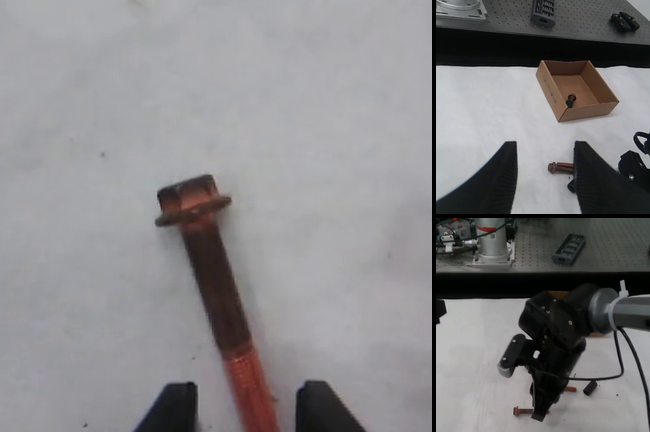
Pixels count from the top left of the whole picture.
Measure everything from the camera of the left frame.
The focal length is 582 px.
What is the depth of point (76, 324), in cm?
17.6
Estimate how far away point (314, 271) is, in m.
0.173
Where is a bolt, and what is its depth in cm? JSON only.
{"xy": [216, 305], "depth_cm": 16.3}
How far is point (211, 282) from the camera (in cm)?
16.1
